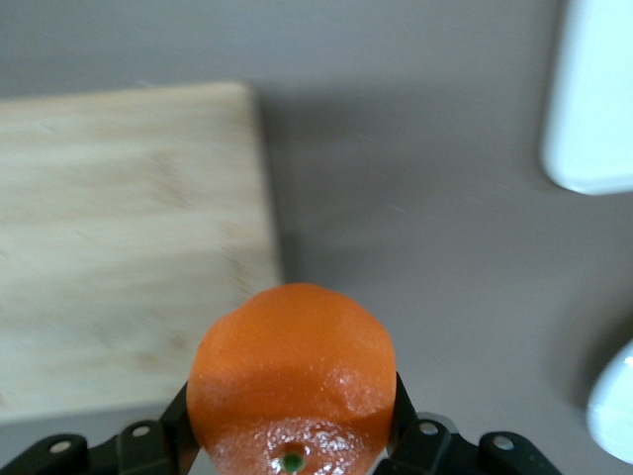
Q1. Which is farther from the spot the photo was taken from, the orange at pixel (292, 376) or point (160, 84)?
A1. point (160, 84)

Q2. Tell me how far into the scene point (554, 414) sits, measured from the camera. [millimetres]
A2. 389 millimetres

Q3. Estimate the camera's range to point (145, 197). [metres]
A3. 0.236 metres

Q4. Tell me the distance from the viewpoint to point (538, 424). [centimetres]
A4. 39.3 centimetres

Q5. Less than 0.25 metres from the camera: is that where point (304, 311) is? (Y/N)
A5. Y

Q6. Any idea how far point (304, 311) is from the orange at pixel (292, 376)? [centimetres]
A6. 2.3 centimetres

